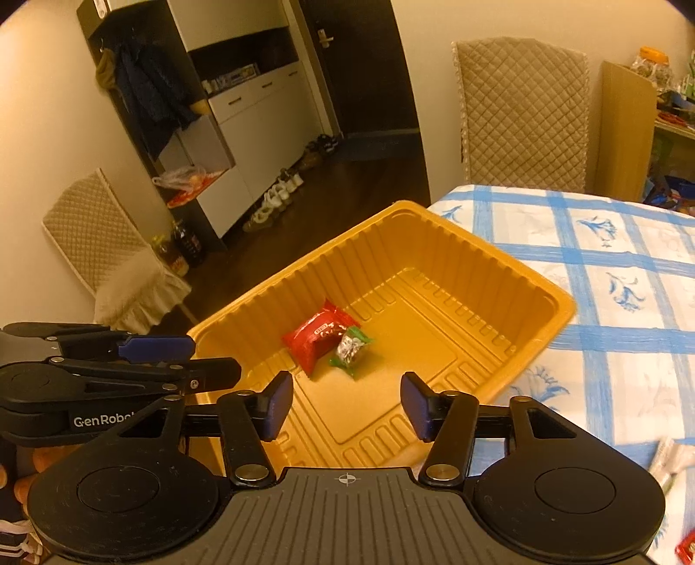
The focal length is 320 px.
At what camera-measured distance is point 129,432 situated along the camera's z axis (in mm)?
65

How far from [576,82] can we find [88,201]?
2.059m

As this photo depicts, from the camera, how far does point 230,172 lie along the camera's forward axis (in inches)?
73.66

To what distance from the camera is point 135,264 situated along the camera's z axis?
134.7 cm

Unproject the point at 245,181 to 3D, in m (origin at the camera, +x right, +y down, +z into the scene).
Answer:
(-0.686, -0.804, 2.017)

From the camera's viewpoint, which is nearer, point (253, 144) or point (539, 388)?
point (539, 388)

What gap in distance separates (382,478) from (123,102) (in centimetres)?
213.6

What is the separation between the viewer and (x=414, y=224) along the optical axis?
32.6cm

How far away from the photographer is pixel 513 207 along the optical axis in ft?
1.287

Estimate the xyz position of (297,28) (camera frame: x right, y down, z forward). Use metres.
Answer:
(-0.426, -2.339, 2.036)

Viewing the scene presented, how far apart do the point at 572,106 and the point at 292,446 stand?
1.099 metres

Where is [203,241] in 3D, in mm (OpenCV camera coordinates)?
(-935, -383, 1938)

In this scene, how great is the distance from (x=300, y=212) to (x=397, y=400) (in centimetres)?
197.1

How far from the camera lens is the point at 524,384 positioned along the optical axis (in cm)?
23.6

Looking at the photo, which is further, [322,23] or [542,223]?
[322,23]

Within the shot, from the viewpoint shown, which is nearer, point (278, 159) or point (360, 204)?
point (360, 204)

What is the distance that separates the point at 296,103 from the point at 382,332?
2.674 m

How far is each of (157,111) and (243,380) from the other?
1876mm

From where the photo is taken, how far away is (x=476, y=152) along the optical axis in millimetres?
910

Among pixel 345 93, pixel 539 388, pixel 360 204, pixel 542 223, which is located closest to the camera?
pixel 539 388

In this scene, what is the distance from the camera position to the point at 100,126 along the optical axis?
49.17 inches

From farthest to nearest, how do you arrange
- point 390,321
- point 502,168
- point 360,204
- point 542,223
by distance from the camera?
point 360,204, point 502,168, point 542,223, point 390,321

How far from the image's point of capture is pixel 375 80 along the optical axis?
2351 millimetres
